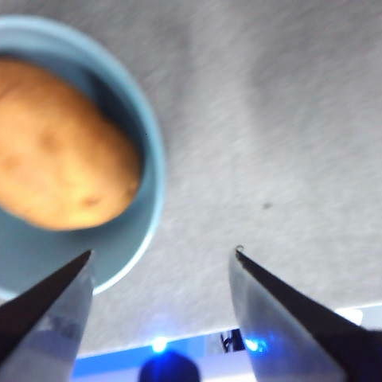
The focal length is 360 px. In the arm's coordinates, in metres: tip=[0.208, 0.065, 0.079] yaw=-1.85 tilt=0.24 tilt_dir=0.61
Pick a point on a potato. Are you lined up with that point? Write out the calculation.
Potato: at (39, 143)
Spot straight below the gripper: (188, 206)
Error right in the image: about -0.054 m
Error up in the image: about 0.040 m
Image right, in the arm's axes = (cos(yaw), sin(yaw)) = (cos(-1.85), sin(-1.85)) = (-0.276, -0.961)
Image up, in the arm's axes = (-sin(yaw), cos(yaw)) = (0.961, -0.276)
Move = error right * image right + error up * image up = -0.054 * (-0.276, -0.961) + 0.040 * (0.961, -0.276) = (0.053, 0.041) m
Target = tip + move = (0.208, 0.065) + (0.053, 0.041) = (0.261, 0.106) m
Distance to move = sqrt(0.053^2 + 0.041^2) = 0.067 m
Lined up (within 0.02 m)? 0.067 >= 0.02, so no
